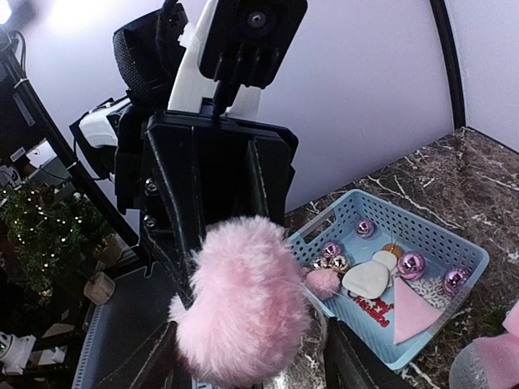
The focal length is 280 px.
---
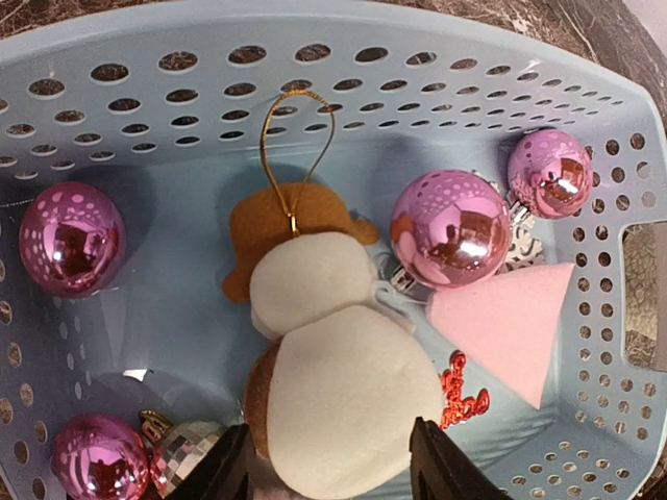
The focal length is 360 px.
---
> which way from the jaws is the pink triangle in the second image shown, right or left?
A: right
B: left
A: right
